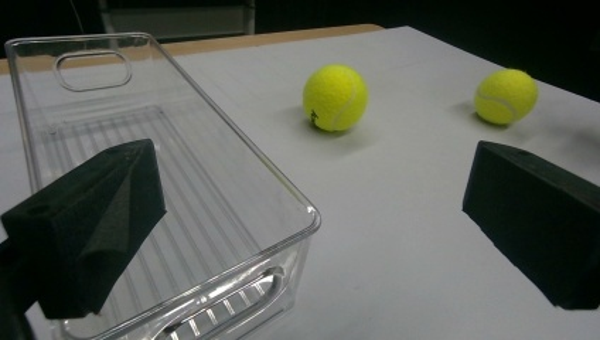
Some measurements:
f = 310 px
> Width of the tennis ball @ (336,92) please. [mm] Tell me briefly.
In reality, the tennis ball @ (336,92) is 62 mm wide.
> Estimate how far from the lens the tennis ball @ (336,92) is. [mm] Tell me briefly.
The distance between the lens and the tennis ball @ (336,92) is 288 mm.
